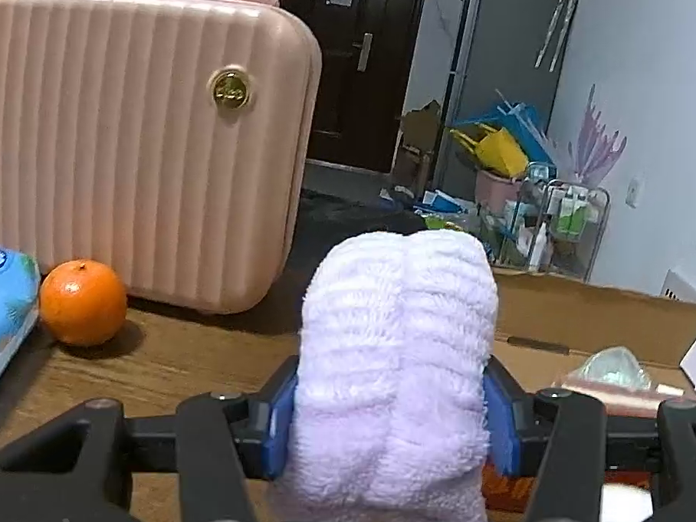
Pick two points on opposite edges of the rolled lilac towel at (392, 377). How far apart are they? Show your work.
Actual span ≈ 4.4 cm
Opposite edges: (298, 372), (482, 382)
Span in the image = √((482 - 298)² + (382 - 372)²) = 184 px
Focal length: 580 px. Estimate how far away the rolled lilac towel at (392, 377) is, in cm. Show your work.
Distance from the camera = focal length · actual span / span in the image = 580 · 4.4 / 184 = 13.9 cm
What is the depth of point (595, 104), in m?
2.280
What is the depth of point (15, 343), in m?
0.299
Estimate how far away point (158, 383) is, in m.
0.331
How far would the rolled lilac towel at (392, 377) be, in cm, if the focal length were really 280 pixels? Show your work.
Distance from the camera = focal length · actual span / span in the image = 280 · 4.4 / 184 = 6.7 cm
